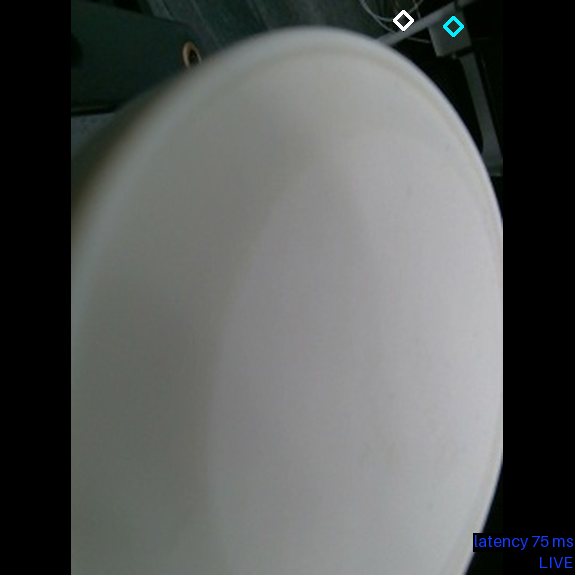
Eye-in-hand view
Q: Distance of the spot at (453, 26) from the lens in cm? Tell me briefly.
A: Estimated at 188 centimetres.
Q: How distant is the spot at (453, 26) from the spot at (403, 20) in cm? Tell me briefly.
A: Somewhere around 44 centimetres.
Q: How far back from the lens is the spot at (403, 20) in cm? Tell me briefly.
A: Maybe 220 centimetres.
